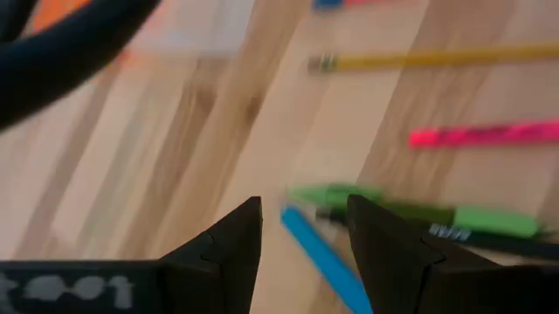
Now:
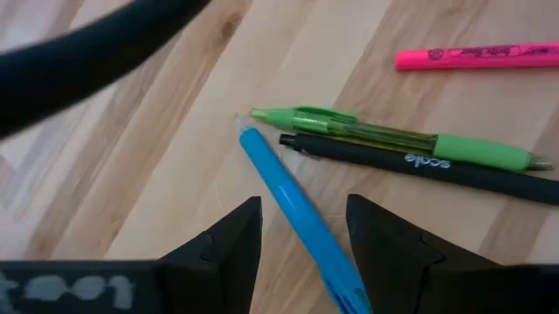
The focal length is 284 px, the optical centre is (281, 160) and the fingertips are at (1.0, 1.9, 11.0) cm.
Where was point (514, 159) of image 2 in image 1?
[523, 227]
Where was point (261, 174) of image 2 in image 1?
[304, 250]
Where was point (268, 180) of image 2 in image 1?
[312, 254]
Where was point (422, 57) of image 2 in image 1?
[431, 137]
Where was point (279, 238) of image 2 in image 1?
[327, 303]
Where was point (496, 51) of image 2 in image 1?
[497, 130]
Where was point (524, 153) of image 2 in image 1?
[531, 223]
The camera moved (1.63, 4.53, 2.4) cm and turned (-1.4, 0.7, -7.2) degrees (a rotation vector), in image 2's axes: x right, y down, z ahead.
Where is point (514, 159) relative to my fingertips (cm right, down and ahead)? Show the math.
In image 1: (523, 227)
Lens distortion: small
With the camera's turn undone = (523, 227) rotated by (1.4, -0.7, 7.2) degrees = (506, 248)
Parallax in y = 248 - 159 = 89 px
Pixels from centre = 248 - 160 = 88 px
Depth = (focal length × move down - pixels from centre × move ahead) / parallax = (284 × 4.53 - 88 × 2.4) / 89 = (1286.52 - 211.2) / 89 = 1075.32 / 89 = 12.1 cm
Right of the camera ≈ 10.1 cm
Down from the camera ≈ 0.0 cm
From the fingertips = (right, down, depth) - fingertips = (10.1, 0.0, 12.1) - (1.0, 1.9, 11.0) = (9.1, -1.9, 1.1) cm
Is that point where the fingertips would close? no
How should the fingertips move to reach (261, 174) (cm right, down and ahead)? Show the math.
In image 1: (304, 250)
Lens distortion: small
With the camera's turn undone = (304, 250) rotated by (1.4, -0.7, 7.2) degrees = (289, 244)
Parallax in y = 244 - 174 = 70 px
Pixels from centre = 244 - 160 = 84 px
Depth = (focal length × move down - pixels from centre × move ahead) / parallax = (284 × 4.53 - 84 × 2.4) / 70 = (1286.52 - 201.6) / 70 = 1084.92 / 70 = 15.5 cm
Right of the camera = (x - centre x) × depth / focal length = (261 - 281) × 15.5 / 284 = -1.1 cm
Down from the camera = (y - centre y) × depth / focal length = (174 - 160) × 15.5 / 284 = 0.8 cm
From the fingertips = (right, down, depth) - fingertips = (-1.1, 0.8, 15.5) - (1.0, 1.9, 11.0) = (-2.1, -1.1, 4.5) cm
Is that point where the fingertips would close? no
